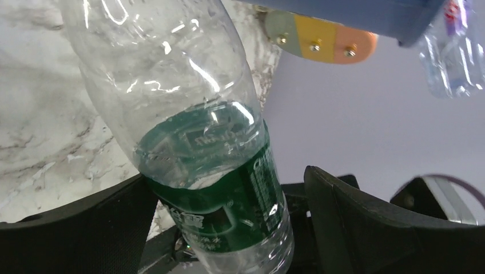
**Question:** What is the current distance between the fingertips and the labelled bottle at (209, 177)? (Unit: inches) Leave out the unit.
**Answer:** 2.0

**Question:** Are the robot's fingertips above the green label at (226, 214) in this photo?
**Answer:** yes

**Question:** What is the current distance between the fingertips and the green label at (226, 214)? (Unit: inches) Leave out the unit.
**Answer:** 1.7

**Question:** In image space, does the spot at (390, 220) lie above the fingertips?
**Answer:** no

